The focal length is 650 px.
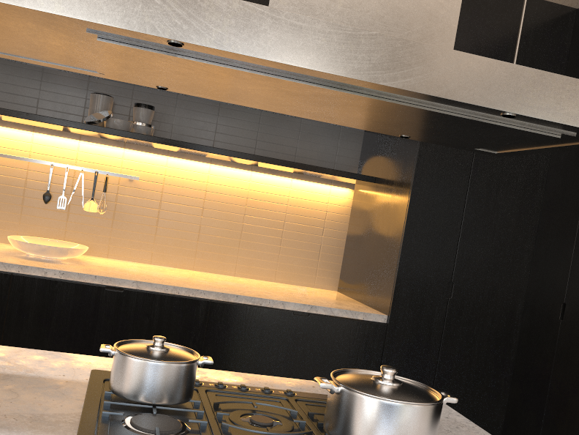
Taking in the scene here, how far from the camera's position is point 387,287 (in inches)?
159

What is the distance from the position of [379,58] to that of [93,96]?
3.44 m

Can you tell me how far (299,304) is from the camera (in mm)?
3834

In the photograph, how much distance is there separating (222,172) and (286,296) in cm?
112

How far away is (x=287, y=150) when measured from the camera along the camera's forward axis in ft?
15.7

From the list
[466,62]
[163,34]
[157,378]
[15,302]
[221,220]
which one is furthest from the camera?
[221,220]

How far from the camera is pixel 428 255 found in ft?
13.1

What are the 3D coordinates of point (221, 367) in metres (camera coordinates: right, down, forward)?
(-0.39, 0.86, 3.71)

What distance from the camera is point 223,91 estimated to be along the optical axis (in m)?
1.48

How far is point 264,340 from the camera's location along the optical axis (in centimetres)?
376

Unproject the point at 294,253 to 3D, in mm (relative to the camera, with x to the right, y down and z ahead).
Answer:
(34, 271, 4836)

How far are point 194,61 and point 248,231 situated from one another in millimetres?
3567

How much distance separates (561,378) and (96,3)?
3477 mm

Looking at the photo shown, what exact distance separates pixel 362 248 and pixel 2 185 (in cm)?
251

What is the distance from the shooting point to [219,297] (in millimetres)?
3720

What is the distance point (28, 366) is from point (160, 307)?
199 cm

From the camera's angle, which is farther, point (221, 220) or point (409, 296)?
point (221, 220)

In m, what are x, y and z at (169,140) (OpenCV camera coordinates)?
(-0.78, -0.50, 4.19)

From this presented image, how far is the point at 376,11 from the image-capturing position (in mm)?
1260

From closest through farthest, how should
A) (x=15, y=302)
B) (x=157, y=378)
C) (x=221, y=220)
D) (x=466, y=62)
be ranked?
1. (x=466, y=62)
2. (x=157, y=378)
3. (x=15, y=302)
4. (x=221, y=220)

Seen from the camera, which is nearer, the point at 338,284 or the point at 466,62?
the point at 466,62

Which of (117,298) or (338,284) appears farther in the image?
(338,284)

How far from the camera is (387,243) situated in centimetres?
416
